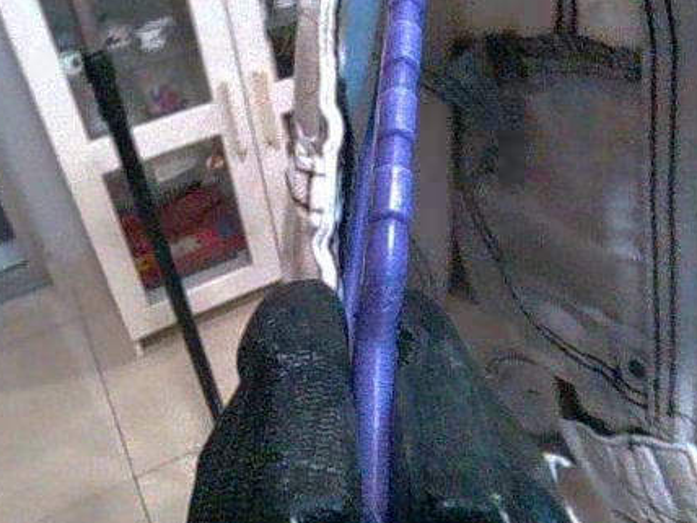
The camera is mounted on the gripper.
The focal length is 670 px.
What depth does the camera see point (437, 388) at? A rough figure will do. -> 0.07 m
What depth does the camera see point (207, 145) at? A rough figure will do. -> 1.19 m
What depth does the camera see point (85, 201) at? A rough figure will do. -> 1.09 m
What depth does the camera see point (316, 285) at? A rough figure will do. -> 0.08 m
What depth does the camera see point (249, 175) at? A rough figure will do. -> 1.22 m
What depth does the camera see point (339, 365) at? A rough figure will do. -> 0.07 m
